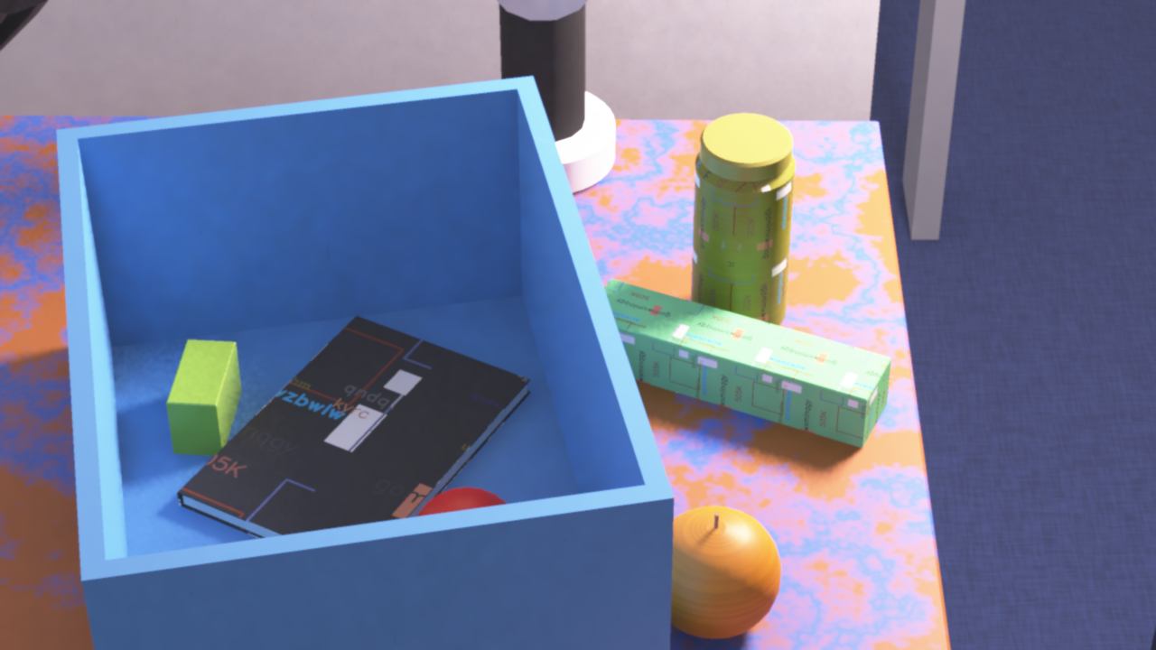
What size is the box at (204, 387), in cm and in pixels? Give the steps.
Physical size ≈ 7.3 cm
Edge pixels: (201, 454), (207, 340)
Apparent size = sqrt((207 - 201)^2 + (454 - 340)^2) = 114 px
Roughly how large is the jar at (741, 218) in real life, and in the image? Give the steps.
Physical size ≈ 13.2 cm
Edge pixels: (735, 313), (748, 113)
Apparent size = sqrt((748 - 735)^2 + (313 - 113)^2) = 200 px
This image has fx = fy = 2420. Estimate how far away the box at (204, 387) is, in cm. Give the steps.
Depth = focal length * physical size / apparent size = 2420 * 7.3 / 114 = 155.0 cm
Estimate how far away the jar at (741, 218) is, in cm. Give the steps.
Depth = focal length * physical size / apparent size = 2420 * 13.2 / 200 = 159.7 cm
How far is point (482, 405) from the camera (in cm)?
153.4
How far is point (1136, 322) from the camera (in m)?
3.056
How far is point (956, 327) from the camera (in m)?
3.051
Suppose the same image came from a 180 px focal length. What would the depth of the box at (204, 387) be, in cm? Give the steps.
Depth = focal length * physical size / apparent size = 180 * 7.3 / 114 = 11.5 cm
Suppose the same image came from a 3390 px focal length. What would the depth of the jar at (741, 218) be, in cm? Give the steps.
Depth = focal length * physical size / apparent size = 3390 * 13.2 / 200 = 223.7 cm
